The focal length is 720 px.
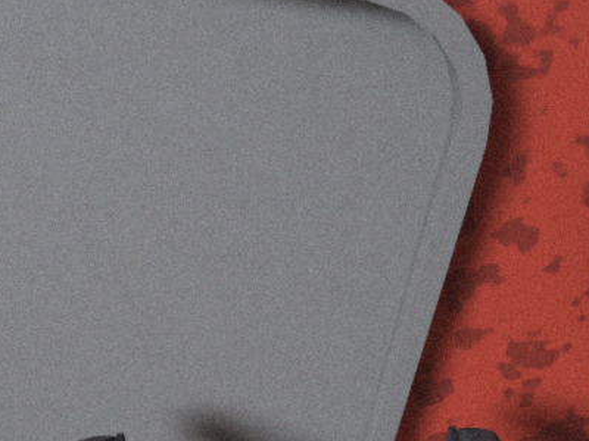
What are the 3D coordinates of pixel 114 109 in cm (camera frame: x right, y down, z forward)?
(-3.2, -2.0, 12.7)

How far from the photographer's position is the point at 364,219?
139 mm

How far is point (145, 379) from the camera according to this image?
155 millimetres

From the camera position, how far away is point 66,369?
0.15 metres

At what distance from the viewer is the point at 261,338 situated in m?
0.15

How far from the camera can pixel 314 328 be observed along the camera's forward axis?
0.15m

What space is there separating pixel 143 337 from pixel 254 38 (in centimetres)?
6.7

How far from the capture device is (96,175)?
0.435 ft

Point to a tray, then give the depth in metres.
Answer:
(128, 238), 0.139 metres

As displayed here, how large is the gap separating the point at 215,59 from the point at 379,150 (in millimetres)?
34

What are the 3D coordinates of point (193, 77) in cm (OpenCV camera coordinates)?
(-1.7, -2.5, 12.5)

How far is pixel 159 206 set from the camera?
13.6cm

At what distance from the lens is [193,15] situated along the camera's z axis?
0.12 m
